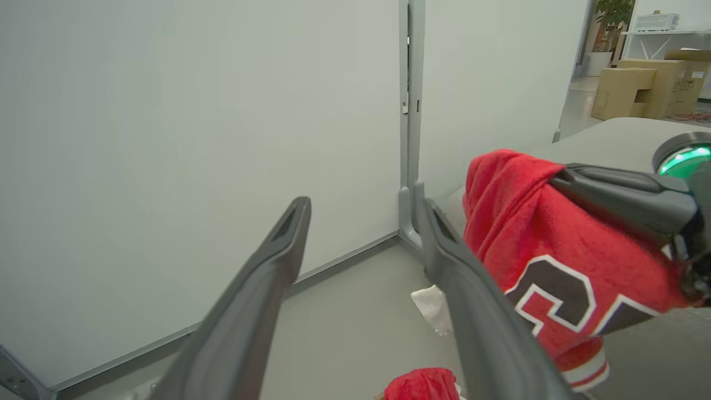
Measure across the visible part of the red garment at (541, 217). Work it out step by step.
Real span ≈ 12.3 cm
Endpoints: (493, 152), (623, 327)
Apparent span = sqrt((623 - 493)^2 + (327 - 152)^2) = 218 px
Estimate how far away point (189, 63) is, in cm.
47.1
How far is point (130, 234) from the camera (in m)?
0.524
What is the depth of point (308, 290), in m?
0.850
